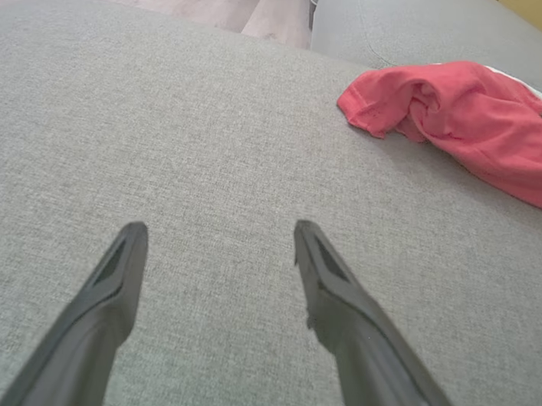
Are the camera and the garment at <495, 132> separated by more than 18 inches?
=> No
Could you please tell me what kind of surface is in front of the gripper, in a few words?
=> A grey fabric-covered surface
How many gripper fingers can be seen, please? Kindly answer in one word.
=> Two
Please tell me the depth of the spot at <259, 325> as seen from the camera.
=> 6.2 inches
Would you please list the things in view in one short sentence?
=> A crumpled red cloth lies on a grey fabric surface, with two dark gripper fingers in front and a bit of light wood-look floor behind.
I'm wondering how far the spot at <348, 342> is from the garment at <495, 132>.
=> 8.7 inches
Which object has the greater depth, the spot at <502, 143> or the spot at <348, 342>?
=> The spot at <502, 143>
